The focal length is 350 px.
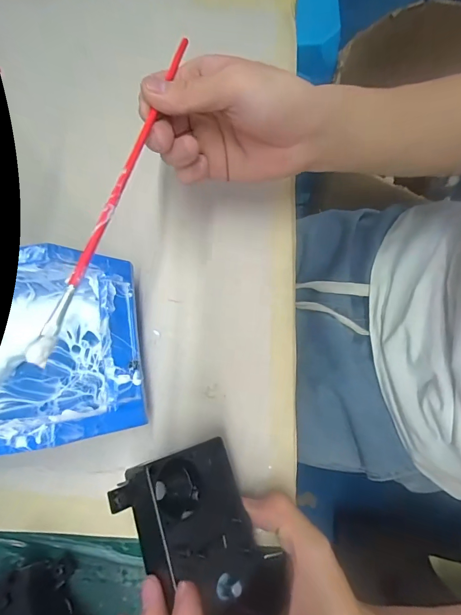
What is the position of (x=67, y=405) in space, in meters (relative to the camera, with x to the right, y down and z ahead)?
(-0.128, 0.077, 0.272)

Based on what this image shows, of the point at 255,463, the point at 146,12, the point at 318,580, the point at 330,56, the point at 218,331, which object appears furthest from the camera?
the point at 330,56

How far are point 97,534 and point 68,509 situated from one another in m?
0.028

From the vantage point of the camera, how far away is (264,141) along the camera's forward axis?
0.788 feet

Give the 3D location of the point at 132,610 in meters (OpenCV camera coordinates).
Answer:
(-0.069, 0.213, 0.244)

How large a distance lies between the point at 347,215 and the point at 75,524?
473 millimetres

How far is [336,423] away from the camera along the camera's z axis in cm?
42.5

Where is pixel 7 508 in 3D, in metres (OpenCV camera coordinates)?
(-0.167, 0.151, 0.260)

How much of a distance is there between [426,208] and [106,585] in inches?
20.05

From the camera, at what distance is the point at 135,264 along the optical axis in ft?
0.990

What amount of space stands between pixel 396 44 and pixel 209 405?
2.846 ft

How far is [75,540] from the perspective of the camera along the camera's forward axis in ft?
0.837

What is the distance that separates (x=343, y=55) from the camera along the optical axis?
724 millimetres

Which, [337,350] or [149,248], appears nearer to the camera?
[149,248]

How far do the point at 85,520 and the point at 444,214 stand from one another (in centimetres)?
46.7

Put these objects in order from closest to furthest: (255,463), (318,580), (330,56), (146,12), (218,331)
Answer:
(318,580) → (255,463) → (218,331) → (146,12) → (330,56)

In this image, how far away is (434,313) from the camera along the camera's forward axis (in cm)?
35.4

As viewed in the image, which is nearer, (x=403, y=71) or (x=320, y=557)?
(x=320, y=557)

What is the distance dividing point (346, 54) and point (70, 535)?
916mm

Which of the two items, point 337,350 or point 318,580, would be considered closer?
point 318,580

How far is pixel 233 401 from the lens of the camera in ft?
0.908

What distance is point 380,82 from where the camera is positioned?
79.2 centimetres

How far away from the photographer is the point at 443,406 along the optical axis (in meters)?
0.341
